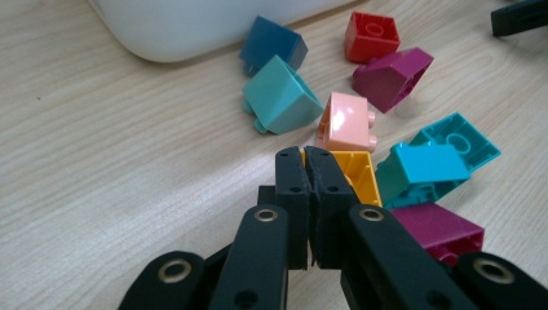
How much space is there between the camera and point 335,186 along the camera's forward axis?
8.1 centimetres

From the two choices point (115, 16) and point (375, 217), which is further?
point (115, 16)

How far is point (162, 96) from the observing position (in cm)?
17.1

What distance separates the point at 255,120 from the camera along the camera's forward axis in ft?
0.529

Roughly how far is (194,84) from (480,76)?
8.54 inches

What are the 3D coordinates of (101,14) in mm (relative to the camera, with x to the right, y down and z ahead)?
(-109, -88, 175)

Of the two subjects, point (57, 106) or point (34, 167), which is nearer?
point (34, 167)

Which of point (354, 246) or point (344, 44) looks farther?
point (344, 44)

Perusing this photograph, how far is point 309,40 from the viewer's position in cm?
21.8

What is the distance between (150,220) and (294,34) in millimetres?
131

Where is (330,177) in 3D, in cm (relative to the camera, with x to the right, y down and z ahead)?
(1.7, 0.7, 8.6)

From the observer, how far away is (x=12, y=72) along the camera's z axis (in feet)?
0.550

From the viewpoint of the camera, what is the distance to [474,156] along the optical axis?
0.506 ft

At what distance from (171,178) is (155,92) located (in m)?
0.062

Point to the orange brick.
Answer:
[357,176]

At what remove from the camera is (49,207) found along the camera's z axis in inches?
5.06

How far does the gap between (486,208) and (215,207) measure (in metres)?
0.148

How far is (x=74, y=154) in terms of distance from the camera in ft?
0.473
